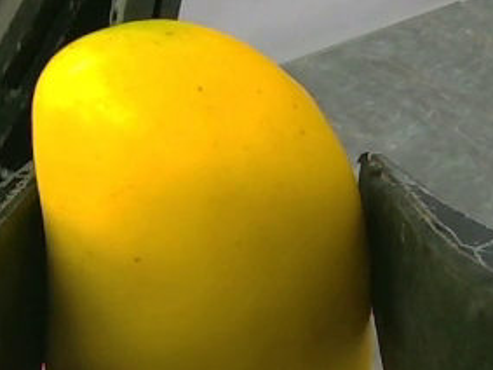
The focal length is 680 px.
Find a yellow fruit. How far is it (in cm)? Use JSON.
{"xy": [211, 337], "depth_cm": 10.3}
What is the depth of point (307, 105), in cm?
12.3
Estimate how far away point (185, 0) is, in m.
0.747
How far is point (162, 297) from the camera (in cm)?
10.3
